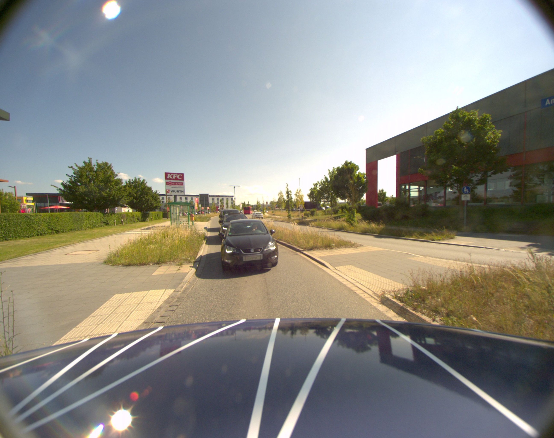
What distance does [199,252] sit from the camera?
851 cm

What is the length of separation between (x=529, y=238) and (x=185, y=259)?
17087 millimetres

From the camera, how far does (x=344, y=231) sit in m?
16.7

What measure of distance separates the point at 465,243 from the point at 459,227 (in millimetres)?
6735

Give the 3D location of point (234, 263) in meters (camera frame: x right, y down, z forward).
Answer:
(-1.11, 1.07, 4.93)

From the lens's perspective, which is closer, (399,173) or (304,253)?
(304,253)

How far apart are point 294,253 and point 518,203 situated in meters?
22.6

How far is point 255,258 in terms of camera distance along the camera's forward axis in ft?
17.1

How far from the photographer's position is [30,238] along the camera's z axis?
444 inches

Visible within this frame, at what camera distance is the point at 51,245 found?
9.73 meters

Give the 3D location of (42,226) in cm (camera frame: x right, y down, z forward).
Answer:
(-1456, 35, 1203)

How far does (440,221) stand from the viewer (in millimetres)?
17088

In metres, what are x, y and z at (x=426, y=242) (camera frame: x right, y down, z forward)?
(7.88, 1.15, 10.35)

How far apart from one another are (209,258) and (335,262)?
16.4 feet

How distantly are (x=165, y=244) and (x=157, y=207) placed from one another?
24440mm

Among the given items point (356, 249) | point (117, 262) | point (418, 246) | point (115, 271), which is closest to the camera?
point (115, 271)

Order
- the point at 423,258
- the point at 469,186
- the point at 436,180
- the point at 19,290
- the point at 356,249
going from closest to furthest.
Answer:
the point at 19,290
the point at 423,258
the point at 356,249
the point at 469,186
the point at 436,180

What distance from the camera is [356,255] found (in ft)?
24.1

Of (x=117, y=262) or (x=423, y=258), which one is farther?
(x=423, y=258)

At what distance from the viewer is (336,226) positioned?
60.4ft

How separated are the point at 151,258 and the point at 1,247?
871 cm

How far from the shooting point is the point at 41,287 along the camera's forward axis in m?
4.64

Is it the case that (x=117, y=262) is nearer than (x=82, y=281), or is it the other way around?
(x=82, y=281)
